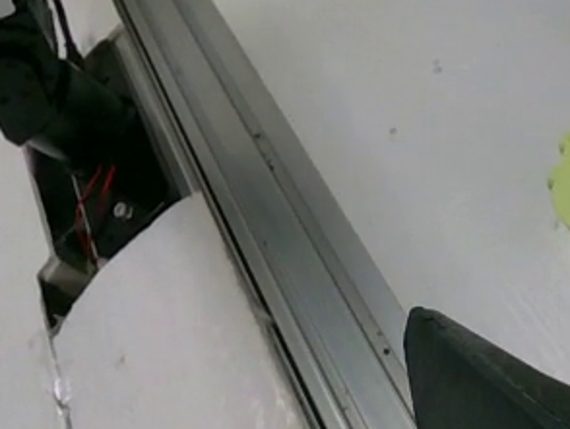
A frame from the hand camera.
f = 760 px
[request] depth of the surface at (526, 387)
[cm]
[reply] 10.4 cm or so.
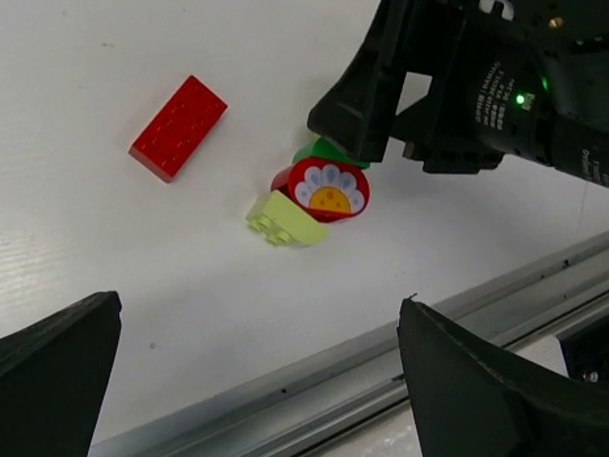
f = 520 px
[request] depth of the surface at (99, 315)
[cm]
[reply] 13.1 cm or so.
